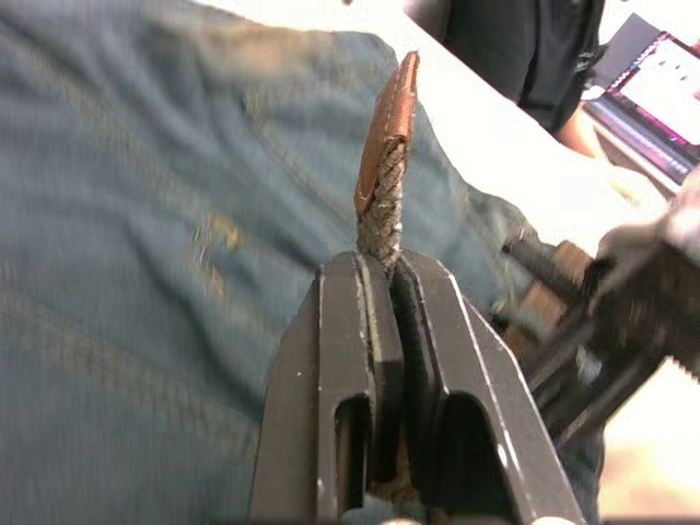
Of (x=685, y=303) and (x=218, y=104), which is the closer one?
(x=685, y=303)

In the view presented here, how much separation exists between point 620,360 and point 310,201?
17.2cm

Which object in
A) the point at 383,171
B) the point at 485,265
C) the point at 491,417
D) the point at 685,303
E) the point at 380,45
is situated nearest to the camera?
the point at 491,417

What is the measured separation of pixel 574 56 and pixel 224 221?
3.795 feet

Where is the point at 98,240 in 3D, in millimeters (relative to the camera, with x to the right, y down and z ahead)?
(-101, -8, 176)

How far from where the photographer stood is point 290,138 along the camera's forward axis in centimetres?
27.6

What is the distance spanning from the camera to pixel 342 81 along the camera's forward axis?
0.313m

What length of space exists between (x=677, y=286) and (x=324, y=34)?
0.281 metres

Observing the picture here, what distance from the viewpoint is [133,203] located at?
0.194 m

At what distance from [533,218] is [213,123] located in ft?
1.017

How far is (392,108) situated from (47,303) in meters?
0.140

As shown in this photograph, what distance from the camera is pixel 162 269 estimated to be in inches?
7.03

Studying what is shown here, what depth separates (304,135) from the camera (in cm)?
28.5

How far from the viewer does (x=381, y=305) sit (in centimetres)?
7.0

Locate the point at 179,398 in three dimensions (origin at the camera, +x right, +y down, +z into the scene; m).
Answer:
(-0.060, 0.050, 0.154)

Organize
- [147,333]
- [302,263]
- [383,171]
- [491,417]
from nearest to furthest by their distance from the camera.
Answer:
1. [491,417]
2. [383,171]
3. [147,333]
4. [302,263]

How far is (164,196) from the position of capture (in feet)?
0.669

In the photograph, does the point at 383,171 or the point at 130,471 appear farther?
the point at 130,471

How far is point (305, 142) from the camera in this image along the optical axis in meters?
0.282

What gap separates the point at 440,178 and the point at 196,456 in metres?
0.280

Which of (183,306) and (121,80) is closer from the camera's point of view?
(183,306)

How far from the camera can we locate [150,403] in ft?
0.487

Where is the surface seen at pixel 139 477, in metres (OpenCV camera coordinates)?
(-0.065, 0.068, 0.134)
